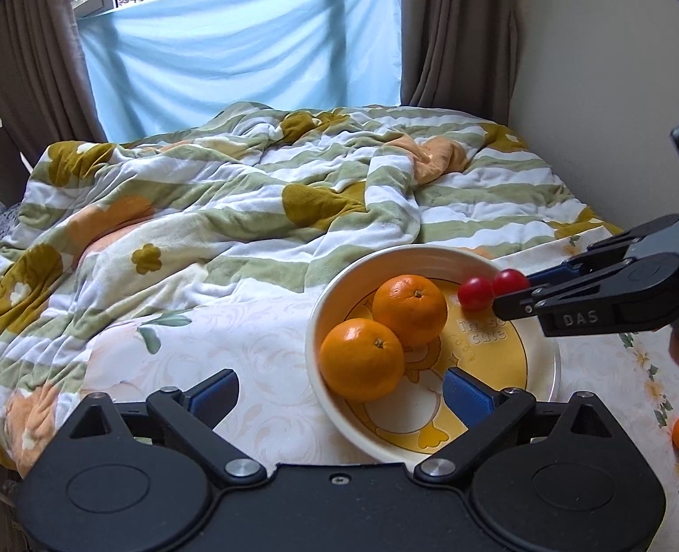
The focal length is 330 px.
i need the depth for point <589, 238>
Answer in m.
~0.336 m

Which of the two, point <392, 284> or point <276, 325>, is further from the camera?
point <276, 325>

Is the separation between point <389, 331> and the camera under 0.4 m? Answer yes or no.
yes

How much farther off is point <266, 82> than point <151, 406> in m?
~1.076 m

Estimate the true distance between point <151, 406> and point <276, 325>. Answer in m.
~0.201 m

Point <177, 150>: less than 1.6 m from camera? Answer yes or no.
yes

